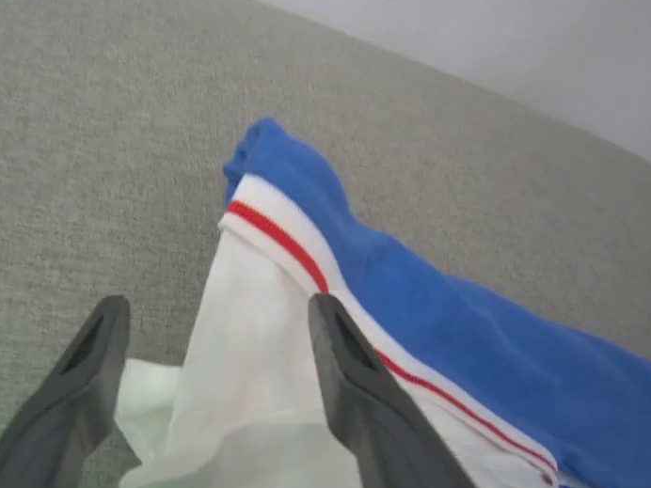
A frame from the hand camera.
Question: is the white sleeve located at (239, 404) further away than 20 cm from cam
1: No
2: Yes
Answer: 1

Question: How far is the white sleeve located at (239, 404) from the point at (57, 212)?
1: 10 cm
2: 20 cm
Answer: 1

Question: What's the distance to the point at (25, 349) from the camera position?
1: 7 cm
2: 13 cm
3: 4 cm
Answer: 2

